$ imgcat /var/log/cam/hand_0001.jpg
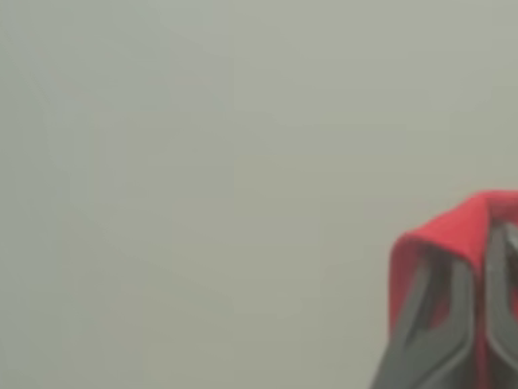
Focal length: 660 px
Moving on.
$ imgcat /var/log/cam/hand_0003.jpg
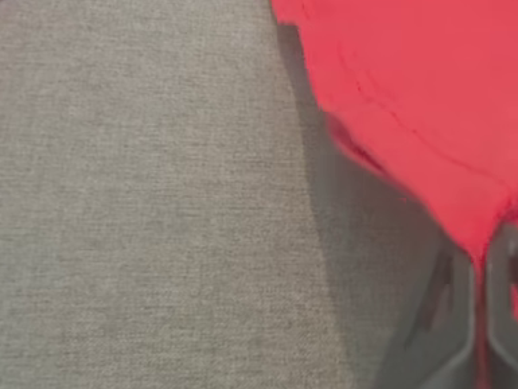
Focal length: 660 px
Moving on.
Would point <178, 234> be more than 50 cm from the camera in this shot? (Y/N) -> N
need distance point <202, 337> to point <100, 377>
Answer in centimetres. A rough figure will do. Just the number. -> 3
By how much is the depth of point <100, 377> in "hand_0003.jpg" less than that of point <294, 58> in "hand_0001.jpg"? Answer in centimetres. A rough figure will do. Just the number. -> 27
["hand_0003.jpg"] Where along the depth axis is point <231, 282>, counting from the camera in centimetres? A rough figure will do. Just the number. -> 23
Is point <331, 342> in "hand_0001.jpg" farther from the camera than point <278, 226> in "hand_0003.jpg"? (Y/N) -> Y
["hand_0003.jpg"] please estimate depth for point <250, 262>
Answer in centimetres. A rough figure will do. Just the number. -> 23
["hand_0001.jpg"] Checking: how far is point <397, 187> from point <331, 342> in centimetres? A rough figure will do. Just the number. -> 12
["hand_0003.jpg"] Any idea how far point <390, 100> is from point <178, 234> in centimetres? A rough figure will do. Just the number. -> 8
